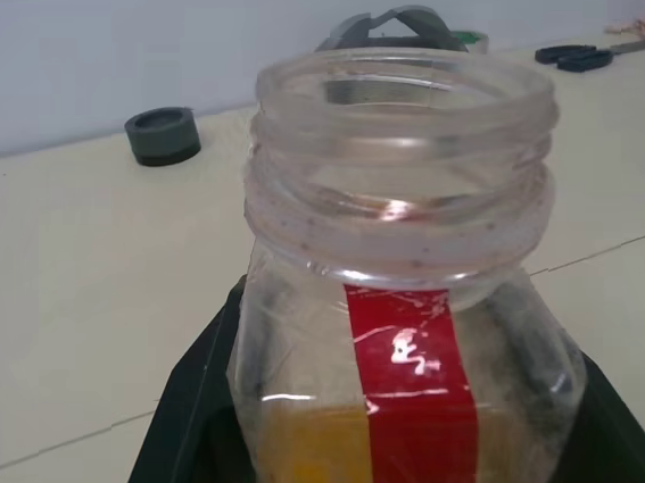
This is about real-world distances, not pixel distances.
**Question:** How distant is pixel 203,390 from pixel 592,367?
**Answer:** About 0.062 m.

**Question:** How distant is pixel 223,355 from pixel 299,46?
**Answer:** About 0.494 m.

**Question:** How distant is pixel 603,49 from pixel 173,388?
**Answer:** About 0.699 m.

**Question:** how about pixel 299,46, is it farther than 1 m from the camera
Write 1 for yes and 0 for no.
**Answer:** 0

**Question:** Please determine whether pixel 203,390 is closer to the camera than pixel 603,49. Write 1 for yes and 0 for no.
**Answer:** 1

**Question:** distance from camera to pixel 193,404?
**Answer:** About 0.062 m.

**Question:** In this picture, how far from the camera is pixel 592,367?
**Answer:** About 0.072 m.

